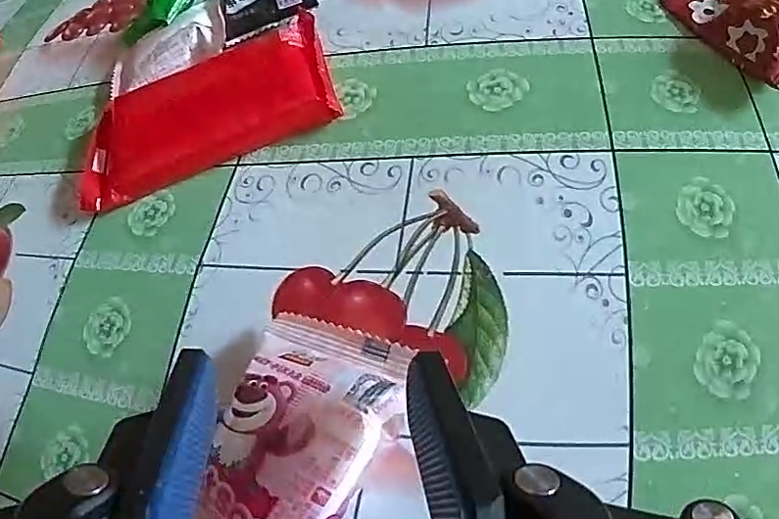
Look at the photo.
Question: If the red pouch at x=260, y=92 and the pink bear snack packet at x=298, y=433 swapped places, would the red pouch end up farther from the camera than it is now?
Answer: no

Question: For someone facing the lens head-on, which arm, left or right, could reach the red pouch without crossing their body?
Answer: right

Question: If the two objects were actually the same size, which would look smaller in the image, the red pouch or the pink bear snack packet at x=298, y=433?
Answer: the red pouch

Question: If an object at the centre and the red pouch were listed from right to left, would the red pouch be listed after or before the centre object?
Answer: after

